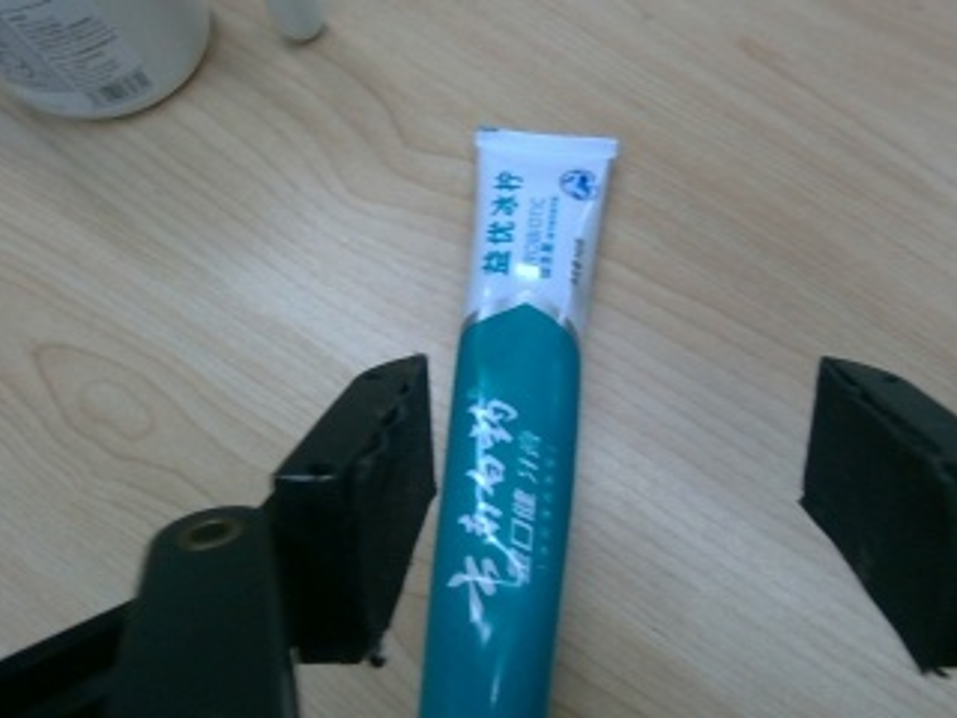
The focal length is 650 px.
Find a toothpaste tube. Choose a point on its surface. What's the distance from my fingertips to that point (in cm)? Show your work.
Where the fingertips would meet: pixel (615, 408), depth ≈ 11.2 cm
Toothpaste tube: pixel (518, 450), depth ≈ 16.4 cm
Ahead = object depth - fingertip depth = 16.4 - 11.2 = 5.2 cm
Right of the fingertips ≈ -2.0 cm
Down from the fingertips ≈ 1.4 cm
Total distance = √(ahead² + right² + down²) = √(5.2² + (-2.0)² + 1.4²) = 5.7 cm
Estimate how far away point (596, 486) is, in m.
0.18
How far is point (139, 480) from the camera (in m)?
0.18
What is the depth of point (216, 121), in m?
0.22
